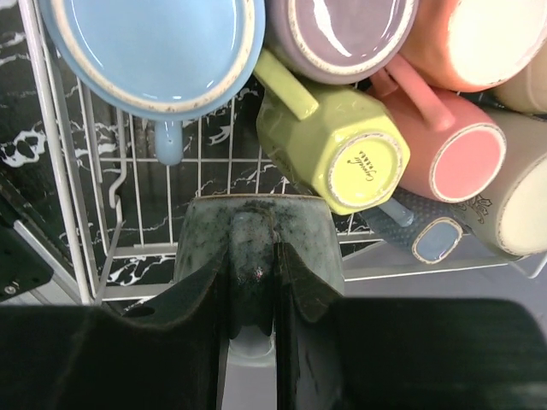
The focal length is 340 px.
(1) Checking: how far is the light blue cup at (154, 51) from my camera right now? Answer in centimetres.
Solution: 16.2
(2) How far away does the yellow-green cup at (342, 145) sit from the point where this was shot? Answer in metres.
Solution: 0.184
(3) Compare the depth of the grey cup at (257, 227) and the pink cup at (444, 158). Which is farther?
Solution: pink cup
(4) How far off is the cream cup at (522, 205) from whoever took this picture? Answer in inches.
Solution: 9.6
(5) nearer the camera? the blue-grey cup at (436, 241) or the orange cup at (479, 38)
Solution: orange cup
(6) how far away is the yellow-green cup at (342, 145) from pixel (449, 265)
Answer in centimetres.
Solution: 22.8
